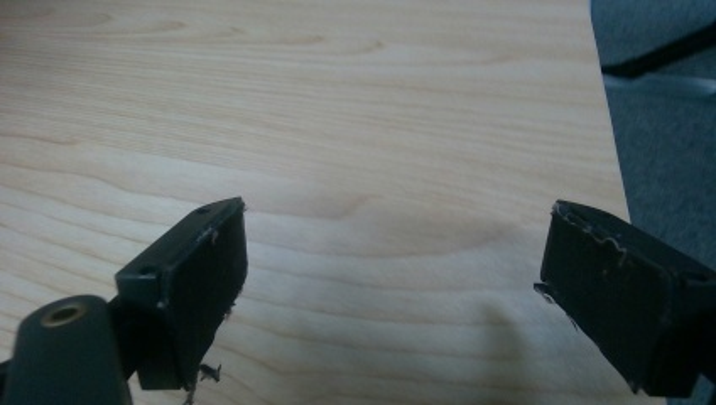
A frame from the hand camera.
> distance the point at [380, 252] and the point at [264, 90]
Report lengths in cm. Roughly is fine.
~10 cm
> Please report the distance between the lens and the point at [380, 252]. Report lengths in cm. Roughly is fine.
~13 cm
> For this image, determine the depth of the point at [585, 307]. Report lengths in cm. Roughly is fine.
~8 cm
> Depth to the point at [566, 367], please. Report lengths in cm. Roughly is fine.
~10 cm
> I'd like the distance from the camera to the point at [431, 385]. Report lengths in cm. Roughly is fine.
~10 cm
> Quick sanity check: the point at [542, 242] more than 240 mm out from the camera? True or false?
false
